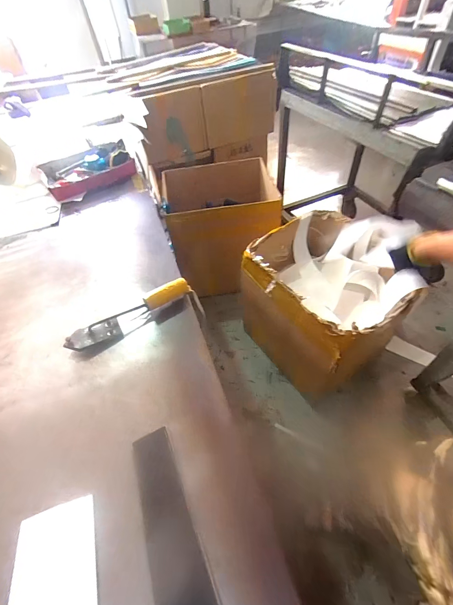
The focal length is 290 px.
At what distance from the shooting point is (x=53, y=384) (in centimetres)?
55.4

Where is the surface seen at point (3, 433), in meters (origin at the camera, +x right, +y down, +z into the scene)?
(-0.383, 0.222, 0.495)

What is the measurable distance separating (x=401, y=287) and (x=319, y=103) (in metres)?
0.790

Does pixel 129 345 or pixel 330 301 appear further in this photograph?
pixel 330 301

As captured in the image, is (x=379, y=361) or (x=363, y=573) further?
(x=379, y=361)

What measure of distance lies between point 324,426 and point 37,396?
113.5 centimetres

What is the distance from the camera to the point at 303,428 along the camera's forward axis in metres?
1.264

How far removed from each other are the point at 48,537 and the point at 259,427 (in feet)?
3.030

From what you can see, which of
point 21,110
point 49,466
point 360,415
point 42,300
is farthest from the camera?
point 360,415

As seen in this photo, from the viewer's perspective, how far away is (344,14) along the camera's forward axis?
1952 millimetres

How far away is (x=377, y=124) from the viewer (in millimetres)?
964

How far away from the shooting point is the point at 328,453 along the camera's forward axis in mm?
1206

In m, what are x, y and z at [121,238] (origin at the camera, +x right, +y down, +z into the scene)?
(-0.298, -0.181, 0.795)

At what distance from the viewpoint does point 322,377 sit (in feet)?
4.585

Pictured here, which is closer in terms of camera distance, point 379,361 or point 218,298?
point 379,361

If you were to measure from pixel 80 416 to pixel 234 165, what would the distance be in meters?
1.423

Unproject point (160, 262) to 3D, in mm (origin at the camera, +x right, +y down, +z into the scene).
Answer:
(-173, -106, 745)

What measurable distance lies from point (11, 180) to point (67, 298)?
0.921m

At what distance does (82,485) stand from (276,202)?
1196 mm

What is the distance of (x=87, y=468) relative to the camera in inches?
17.91

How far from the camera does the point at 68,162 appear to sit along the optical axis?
1.075 metres

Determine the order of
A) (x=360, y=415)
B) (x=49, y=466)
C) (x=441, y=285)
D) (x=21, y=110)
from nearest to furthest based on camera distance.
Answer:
(x=49, y=466), (x=21, y=110), (x=360, y=415), (x=441, y=285)

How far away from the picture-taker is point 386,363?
1.389m
